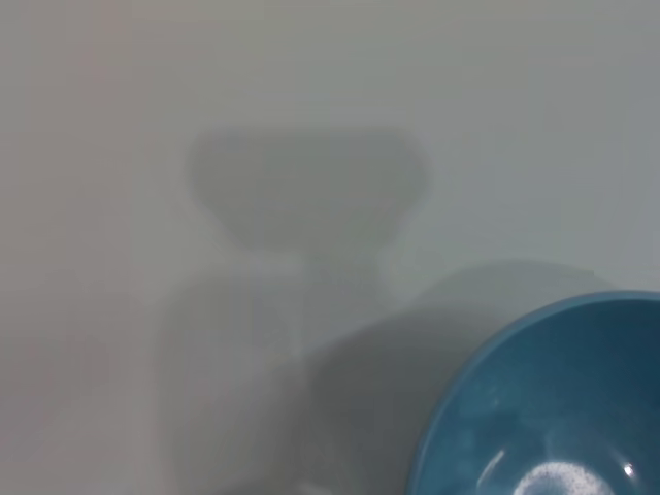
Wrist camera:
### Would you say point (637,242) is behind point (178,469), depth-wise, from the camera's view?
Yes

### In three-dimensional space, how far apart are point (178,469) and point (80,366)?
~5.4 cm

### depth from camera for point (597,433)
~23.3 cm

